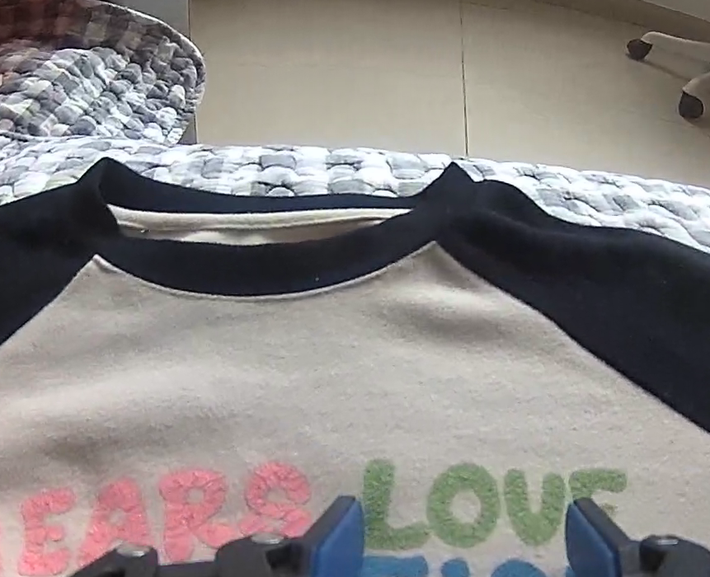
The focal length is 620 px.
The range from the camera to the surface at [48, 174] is 10.7 in.
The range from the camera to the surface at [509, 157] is 42.3 in.
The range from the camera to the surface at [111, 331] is 7.9 in.
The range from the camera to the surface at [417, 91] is 48.8 in.
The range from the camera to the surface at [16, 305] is 8.0 in.
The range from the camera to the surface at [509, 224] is 9.1 in.
